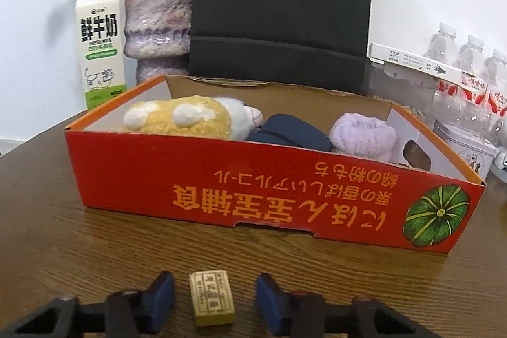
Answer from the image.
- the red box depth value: 19.3 centimeters
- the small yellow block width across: 2.2 centimeters
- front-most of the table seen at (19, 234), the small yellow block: the small yellow block
